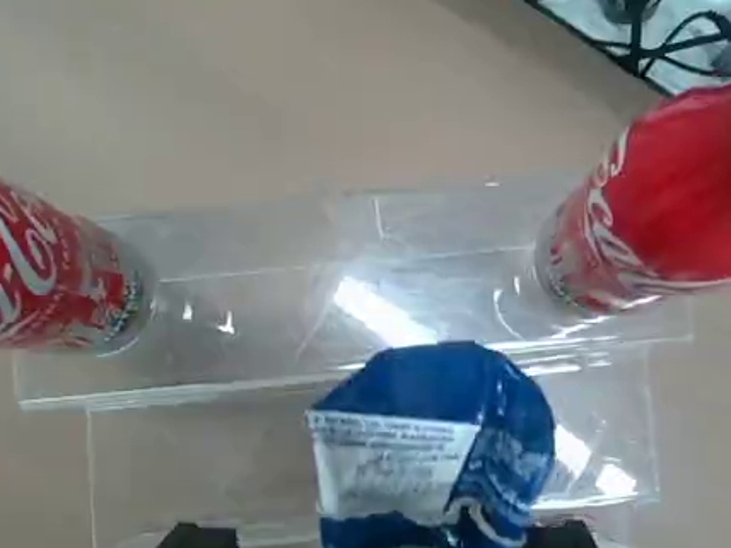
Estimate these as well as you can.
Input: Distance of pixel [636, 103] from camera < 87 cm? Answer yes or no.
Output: Yes
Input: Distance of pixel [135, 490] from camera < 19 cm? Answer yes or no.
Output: No
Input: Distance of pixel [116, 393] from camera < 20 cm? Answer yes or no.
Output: No
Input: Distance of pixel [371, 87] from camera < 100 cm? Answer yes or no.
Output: Yes
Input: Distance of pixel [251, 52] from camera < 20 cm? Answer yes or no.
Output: No
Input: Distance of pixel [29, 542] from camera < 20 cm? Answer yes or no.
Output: No
